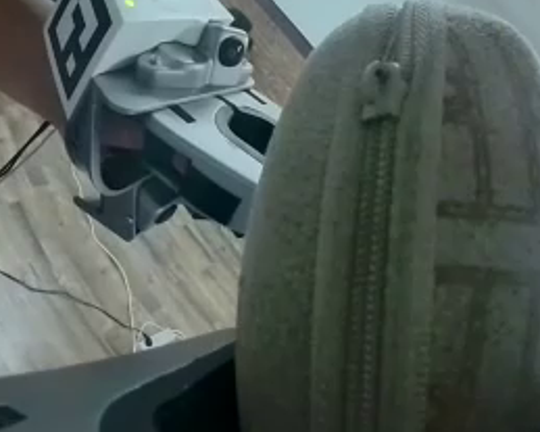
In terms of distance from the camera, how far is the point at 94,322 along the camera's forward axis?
1.419 meters

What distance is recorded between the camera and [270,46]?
3.175m

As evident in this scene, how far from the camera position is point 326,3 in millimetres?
2756

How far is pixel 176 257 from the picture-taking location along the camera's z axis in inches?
80.97

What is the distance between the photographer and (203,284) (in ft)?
6.814

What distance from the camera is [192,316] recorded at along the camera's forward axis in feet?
6.116

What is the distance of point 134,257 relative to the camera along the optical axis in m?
1.812

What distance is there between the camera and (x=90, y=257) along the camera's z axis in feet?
5.281
